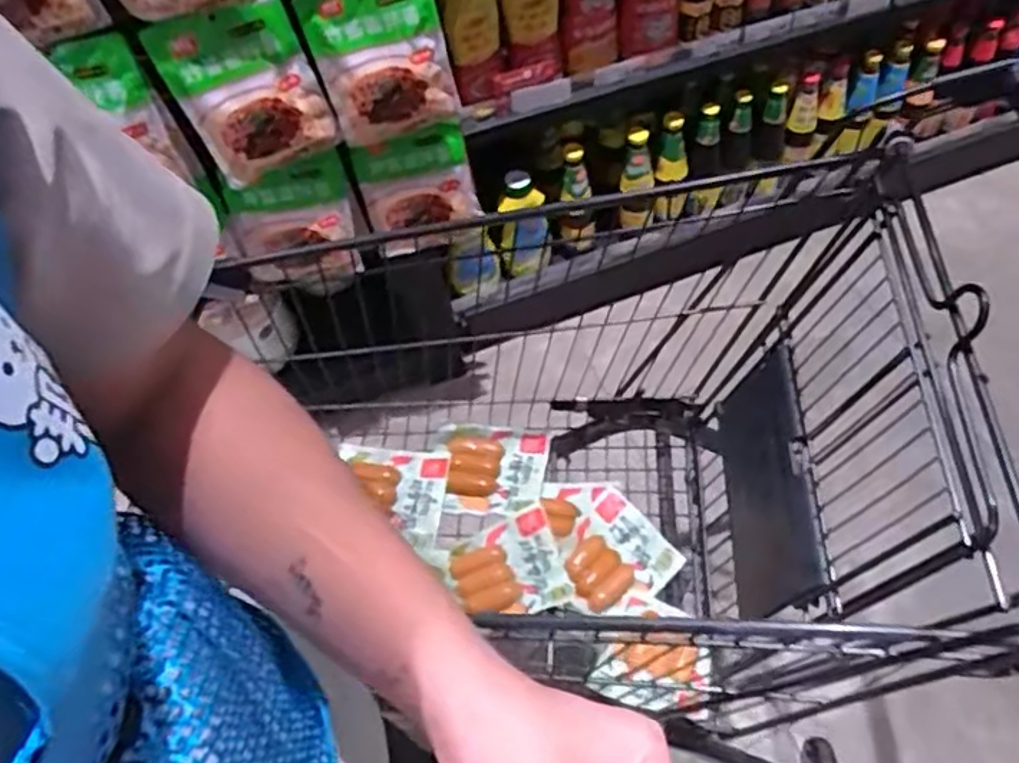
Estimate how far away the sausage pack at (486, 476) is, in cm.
102.3
